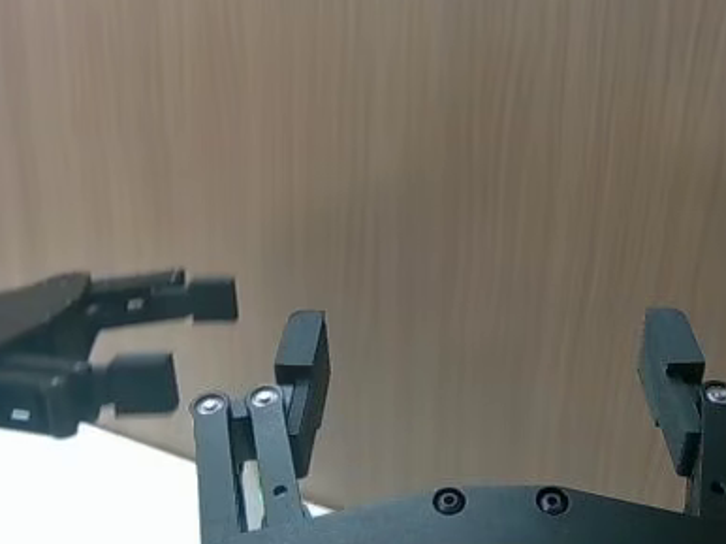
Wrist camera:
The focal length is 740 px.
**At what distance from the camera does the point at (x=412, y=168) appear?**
0.436 m

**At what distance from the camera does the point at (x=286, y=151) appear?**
0.479 m

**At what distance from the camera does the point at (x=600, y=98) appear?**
0.371 m

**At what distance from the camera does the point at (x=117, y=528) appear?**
0.545 m

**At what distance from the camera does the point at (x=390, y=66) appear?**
0.427 m

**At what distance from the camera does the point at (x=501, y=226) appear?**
0.417 m

